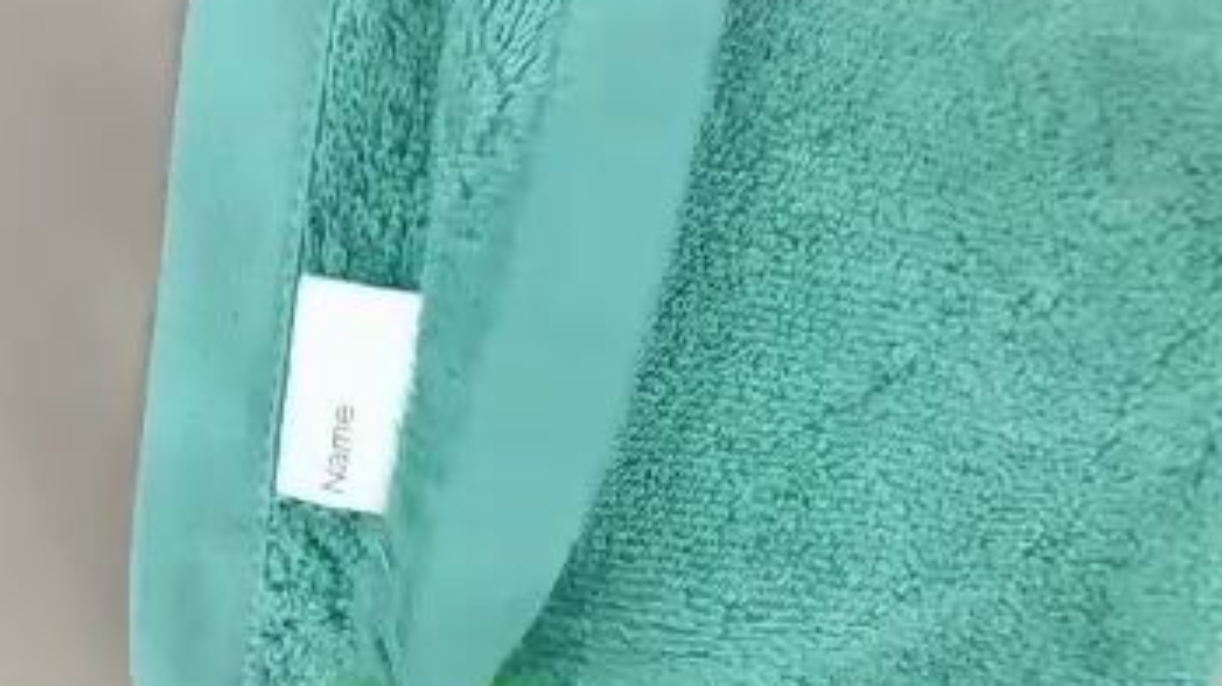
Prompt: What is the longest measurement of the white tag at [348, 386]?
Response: About 3.1cm, I think.

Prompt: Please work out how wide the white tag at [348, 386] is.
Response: Around 1.7cm across.

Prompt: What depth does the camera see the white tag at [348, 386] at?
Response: I'd say 17.1cm.

